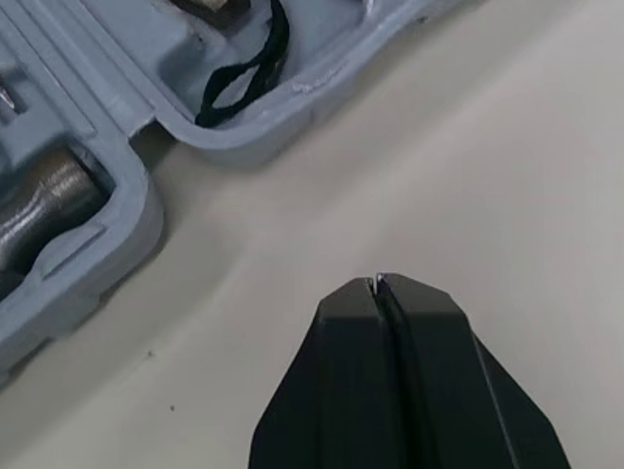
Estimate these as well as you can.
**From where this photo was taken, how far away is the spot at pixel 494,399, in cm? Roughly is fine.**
About 7cm

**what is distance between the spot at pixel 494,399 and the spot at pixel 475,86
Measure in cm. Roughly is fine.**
About 10cm

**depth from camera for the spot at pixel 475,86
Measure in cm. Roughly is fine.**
About 15cm

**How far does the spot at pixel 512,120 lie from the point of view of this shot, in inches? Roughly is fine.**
About 6in

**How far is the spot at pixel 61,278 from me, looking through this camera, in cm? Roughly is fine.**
About 12cm

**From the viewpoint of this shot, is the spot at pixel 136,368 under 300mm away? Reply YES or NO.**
YES

